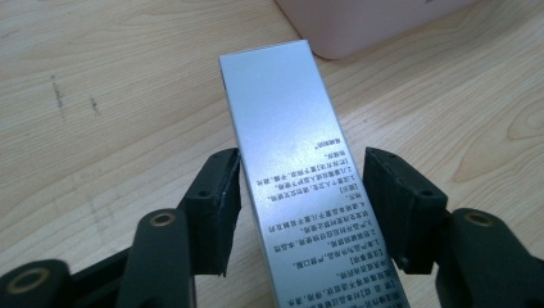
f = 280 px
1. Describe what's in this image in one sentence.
A black two-finger gripper is positioned around a silvery box printed with dark text on a light wood-grain surface, with part of a pinkish object at the top edge.
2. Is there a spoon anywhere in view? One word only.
No
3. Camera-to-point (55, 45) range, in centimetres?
21.1
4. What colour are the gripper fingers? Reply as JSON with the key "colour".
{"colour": "black"}
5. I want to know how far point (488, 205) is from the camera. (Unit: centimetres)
17.5
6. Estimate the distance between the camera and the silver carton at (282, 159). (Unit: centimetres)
8.5
